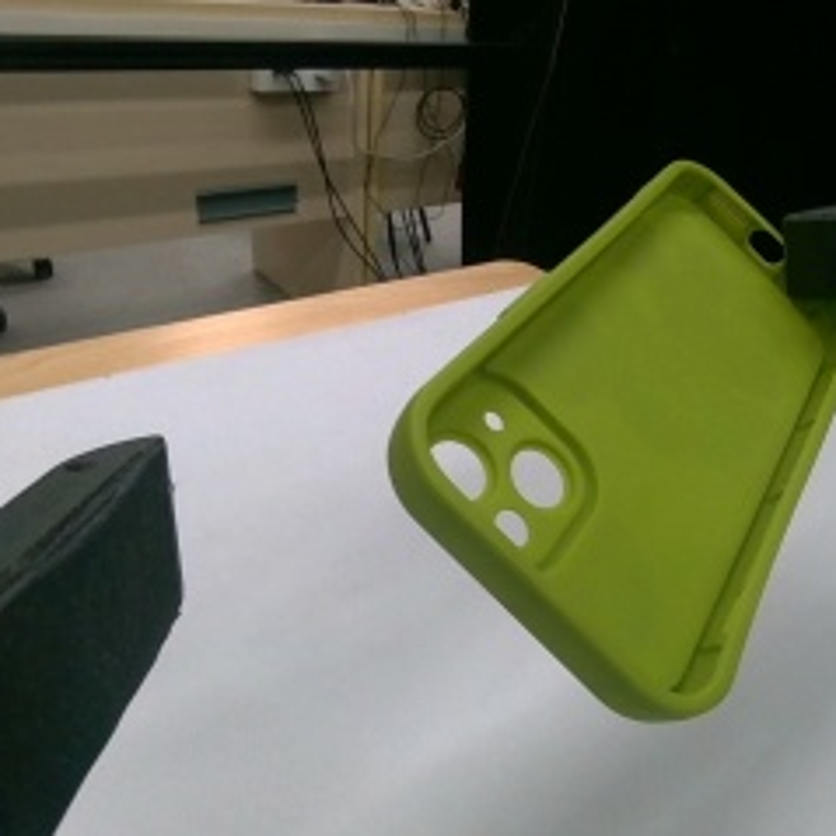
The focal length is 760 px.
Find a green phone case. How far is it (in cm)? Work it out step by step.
Location: (606, 442)
Edge pixels: (518, 298), (775, 555)
Apparent size = √((775 − 518)² + (555 − 298)²) = 363 px
Actual size ≈ 7.5 cm
Depth = focal length × actual size ÷ apparent size = 760 × 7.5 ÷ 363 = 15.7 cm
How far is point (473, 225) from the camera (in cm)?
150.7
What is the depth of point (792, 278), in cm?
22.1
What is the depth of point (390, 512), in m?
0.346
